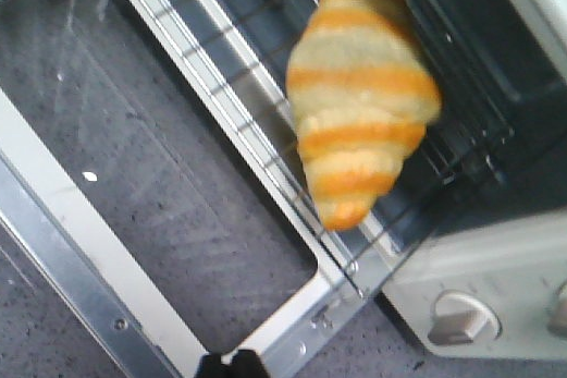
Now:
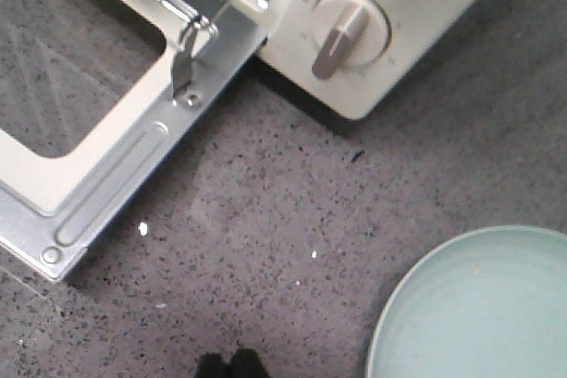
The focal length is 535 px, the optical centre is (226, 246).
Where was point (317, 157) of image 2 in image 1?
[389, 361]
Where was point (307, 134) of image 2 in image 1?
[386, 338]
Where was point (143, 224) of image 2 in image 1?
out of view
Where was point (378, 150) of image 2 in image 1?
[434, 364]
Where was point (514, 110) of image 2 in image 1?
hidden
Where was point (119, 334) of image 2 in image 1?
out of view
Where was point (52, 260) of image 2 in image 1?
out of view
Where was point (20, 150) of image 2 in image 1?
[194, 344]
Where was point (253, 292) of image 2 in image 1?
out of view
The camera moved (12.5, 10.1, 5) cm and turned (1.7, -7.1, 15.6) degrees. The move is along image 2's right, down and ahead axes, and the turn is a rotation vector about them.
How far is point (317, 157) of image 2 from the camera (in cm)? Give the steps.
Same point in image 1: (389, 361)
Lens distortion: small
With the camera's turn undone = (389, 361) rotated by (-1.7, 7.1, -15.6) degrees = (494, 324)
Parallax in x = 494 - 317 = 177 px
Pixels from centre = 494 - 226 = 268 px
Depth = (focal length * move right - pixels from centre * move ahead) / parallax = (535 * 12.5 - 268 * 5) / 177 = (6687.5 - 1340) / 177 = 5347.5 / 177 = 30.2 cm
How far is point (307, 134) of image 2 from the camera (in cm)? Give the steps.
Same point in image 1: (386, 338)
Lens distortion: small
With the camera's turn undone = (386, 338) rotated by (-1.7, 7.1, -15.6) degrees = (484, 301)
Parallax in x = 484 - 307 = 177 px
Pixels from centre = 484 - 226 = 258 px
Depth = (focal length * move right - pixels from centre * move ahead) / parallax = (535 * 12.5 - 258 * 5) / 177 = (6687.5 - 1290) / 177 = 5397.5 / 177 = 30.5 cm
